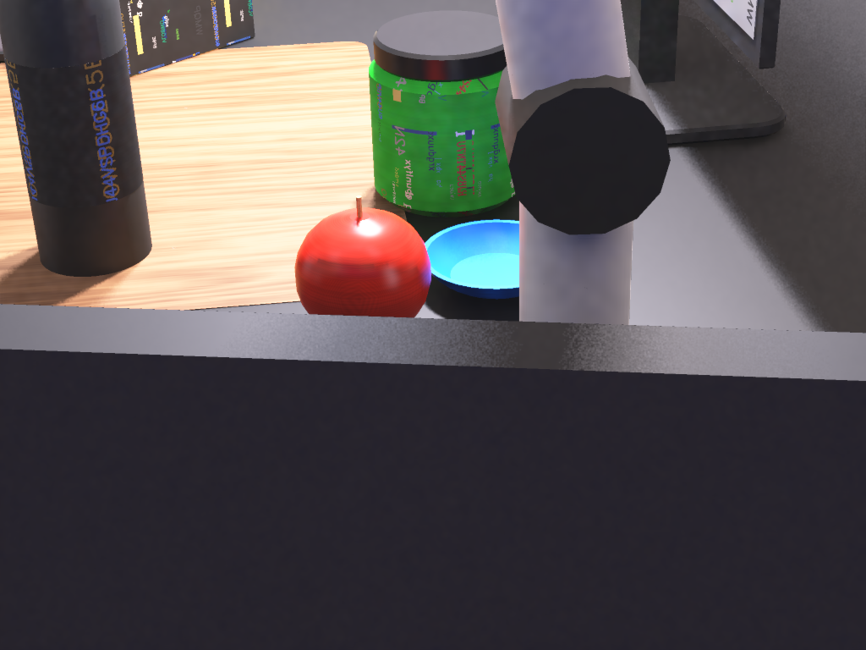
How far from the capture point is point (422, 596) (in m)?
0.350

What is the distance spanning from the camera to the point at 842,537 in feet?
1.074

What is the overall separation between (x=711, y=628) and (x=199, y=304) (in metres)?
0.456

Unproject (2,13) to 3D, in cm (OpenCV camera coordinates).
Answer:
(-20.9, -15.1, 72.4)

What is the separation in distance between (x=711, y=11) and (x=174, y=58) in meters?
0.437

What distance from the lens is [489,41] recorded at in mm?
805

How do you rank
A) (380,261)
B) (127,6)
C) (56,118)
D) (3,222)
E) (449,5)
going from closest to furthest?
(380,261), (56,118), (3,222), (127,6), (449,5)

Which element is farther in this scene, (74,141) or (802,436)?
(74,141)

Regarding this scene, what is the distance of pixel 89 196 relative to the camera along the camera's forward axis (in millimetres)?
762

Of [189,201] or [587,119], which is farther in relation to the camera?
[189,201]

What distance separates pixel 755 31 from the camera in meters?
0.718

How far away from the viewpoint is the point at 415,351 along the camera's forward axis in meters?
0.323

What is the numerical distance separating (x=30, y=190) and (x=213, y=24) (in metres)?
0.345

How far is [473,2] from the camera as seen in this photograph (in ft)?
3.853

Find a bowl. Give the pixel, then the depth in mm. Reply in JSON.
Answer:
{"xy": [478, 258], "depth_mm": 782}

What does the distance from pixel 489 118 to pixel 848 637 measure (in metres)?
0.504

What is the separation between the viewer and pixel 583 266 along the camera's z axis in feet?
1.913

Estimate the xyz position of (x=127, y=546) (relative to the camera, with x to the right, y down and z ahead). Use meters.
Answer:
(-0.072, 0.052, 0.352)
